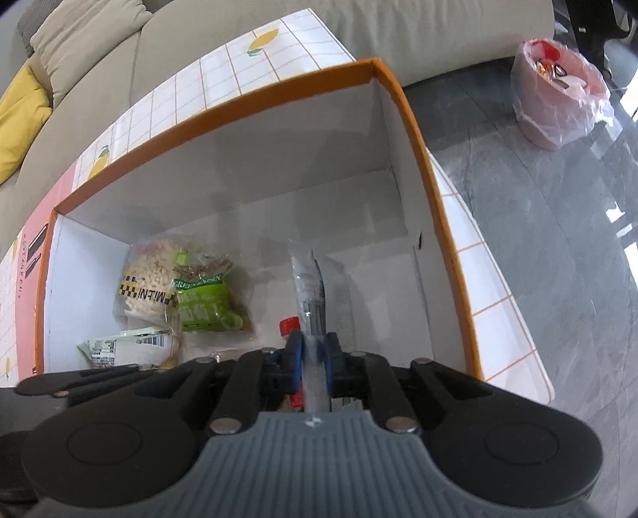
Prompt: Where in the image can you see a foil snack packet?
Response: [309, 295]

Prompt: Can you measure pixel [166, 92] to pixel [114, 282]?
Response: 0.318 m.

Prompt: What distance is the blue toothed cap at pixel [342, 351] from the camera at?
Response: I don't see any blue toothed cap in this image.

